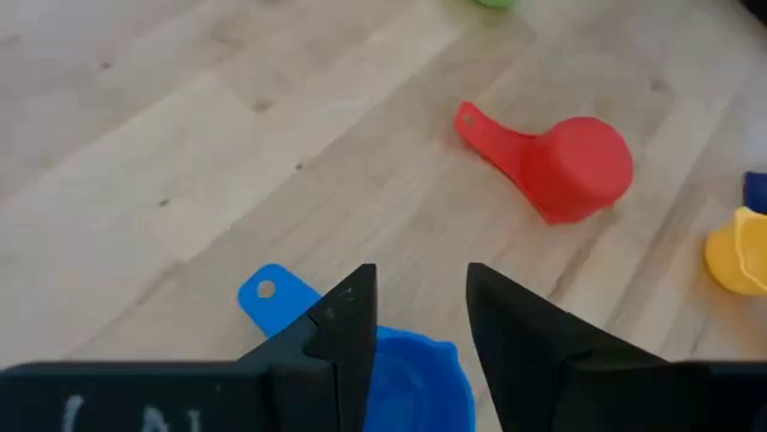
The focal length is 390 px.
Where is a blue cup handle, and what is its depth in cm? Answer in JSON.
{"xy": [272, 311], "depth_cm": 19.8}
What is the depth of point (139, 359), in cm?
20.6
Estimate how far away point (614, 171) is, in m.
0.273
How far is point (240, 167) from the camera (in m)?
0.250
